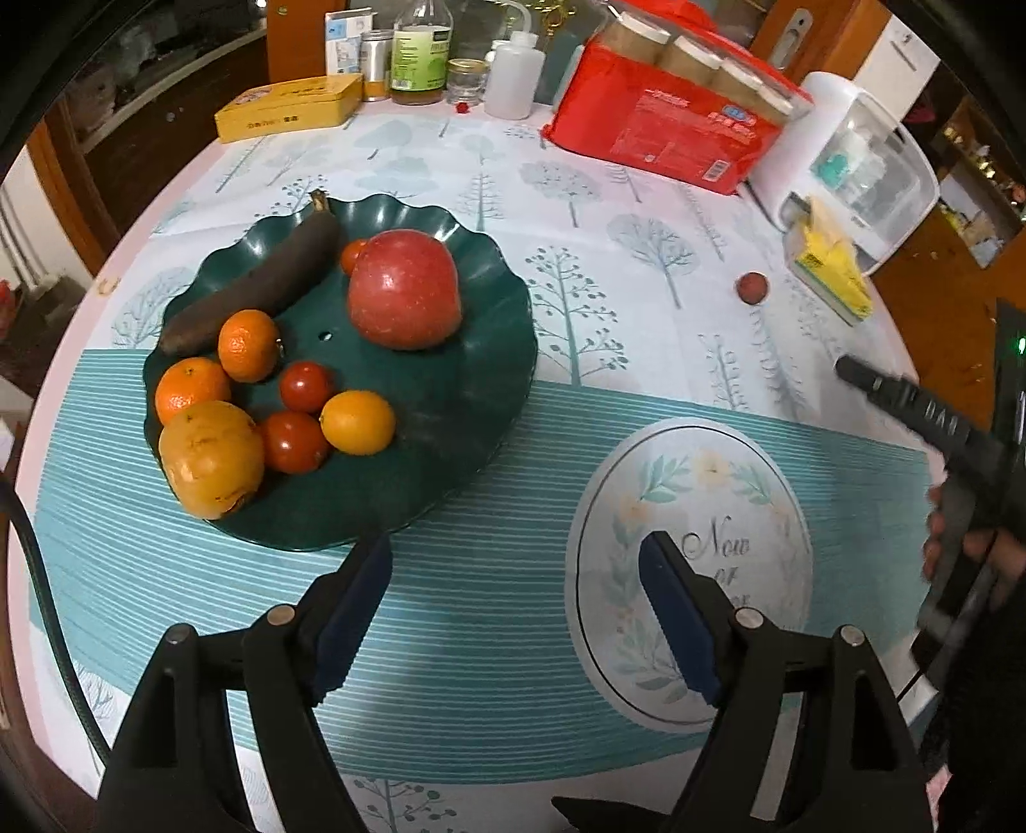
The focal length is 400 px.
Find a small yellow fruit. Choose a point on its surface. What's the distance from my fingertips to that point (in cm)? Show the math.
Where the fingertips would meet: pixel (510, 537), depth ≈ 13.1 cm
Small yellow fruit: pixel (358, 420), depth ≈ 16.9 cm
Ahead = object depth − fingertip depth = 16.9 − 13.1 = 3.8 cm
Right of the fingertips ≈ -6.9 cm
Down from the fingertips ≈ -4.1 cm
Distance = √(ahead² + right² + down²) = √(3.8² + (-6.9)² + (-4.1)²) = 8.9 cm
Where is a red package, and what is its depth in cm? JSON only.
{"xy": [625, 111], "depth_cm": 29.8}
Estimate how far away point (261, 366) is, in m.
0.174
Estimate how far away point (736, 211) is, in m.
0.406
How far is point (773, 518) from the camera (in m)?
0.231
